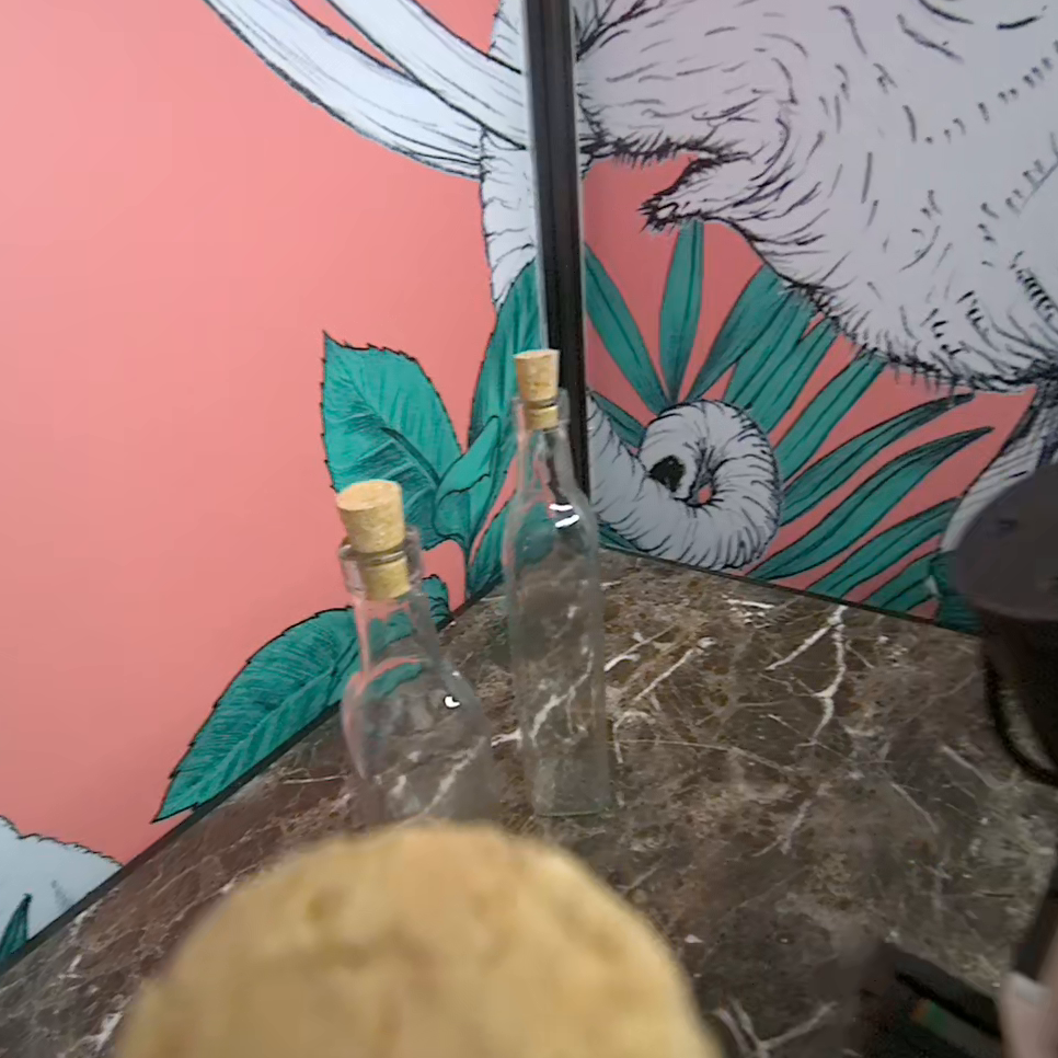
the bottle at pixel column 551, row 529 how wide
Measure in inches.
2.1in wide.
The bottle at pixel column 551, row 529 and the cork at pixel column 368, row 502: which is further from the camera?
The bottle is deeper.
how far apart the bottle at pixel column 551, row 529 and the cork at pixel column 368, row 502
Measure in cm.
Around 16.7cm.
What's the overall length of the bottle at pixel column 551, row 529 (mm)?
Probably 272mm.
